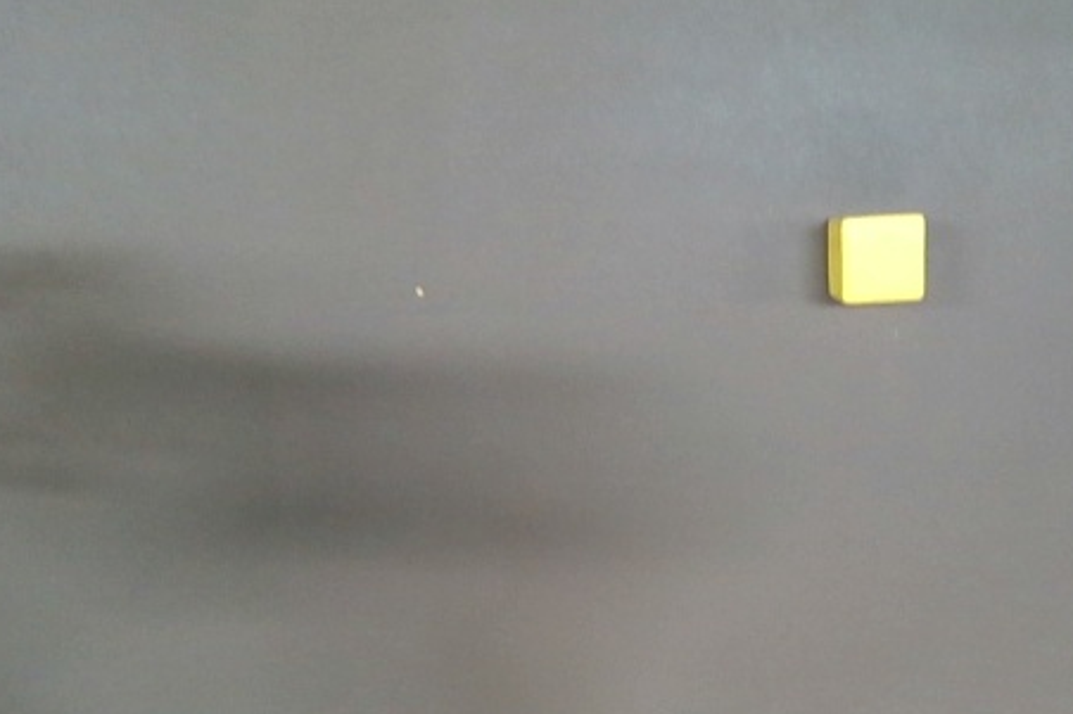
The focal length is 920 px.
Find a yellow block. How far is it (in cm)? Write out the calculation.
Location: (877, 255)
Endpoints: (829, 259), (924, 259)
Size in pixels = 924 - 829 = 95 px
True size ≈ 5.6 cm
Depth = focal length × true size / size in pixels = 920 × 5.6 / 95 = 54.2 cm
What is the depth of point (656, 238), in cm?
59.2
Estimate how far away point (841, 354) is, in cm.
61.1
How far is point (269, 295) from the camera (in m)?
0.60
